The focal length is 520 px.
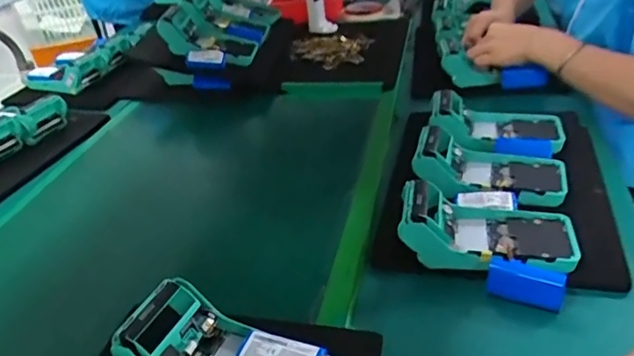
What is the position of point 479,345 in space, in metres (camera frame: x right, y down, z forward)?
(0.145, 0.149, 0.461)

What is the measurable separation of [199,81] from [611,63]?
64.7 cm

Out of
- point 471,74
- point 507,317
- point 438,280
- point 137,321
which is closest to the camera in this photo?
point 137,321

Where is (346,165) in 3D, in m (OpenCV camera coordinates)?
(0.052, -0.022, 0.909)

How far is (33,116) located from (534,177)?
774 millimetres

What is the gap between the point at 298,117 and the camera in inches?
36.53

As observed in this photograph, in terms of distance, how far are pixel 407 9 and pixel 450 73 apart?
1.295 feet

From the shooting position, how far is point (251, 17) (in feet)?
3.55

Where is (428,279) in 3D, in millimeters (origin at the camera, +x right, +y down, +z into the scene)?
(116, 105, 535)

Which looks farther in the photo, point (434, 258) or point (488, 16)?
point (488, 16)

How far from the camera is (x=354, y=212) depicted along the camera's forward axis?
24.51 inches

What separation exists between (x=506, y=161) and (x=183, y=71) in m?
0.58

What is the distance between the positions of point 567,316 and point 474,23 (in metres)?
0.68

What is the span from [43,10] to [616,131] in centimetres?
207.5

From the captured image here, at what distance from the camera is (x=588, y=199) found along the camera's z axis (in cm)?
58.5

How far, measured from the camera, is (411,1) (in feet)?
3.92

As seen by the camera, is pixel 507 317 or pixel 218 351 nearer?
pixel 218 351

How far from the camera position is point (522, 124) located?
0.73m

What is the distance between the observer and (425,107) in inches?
32.47

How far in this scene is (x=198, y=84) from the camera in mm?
928

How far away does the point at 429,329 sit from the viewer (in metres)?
0.47

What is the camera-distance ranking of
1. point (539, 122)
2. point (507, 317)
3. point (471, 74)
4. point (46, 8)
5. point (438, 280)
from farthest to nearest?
point (46, 8)
point (471, 74)
point (539, 122)
point (438, 280)
point (507, 317)

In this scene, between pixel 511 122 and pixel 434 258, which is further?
pixel 511 122
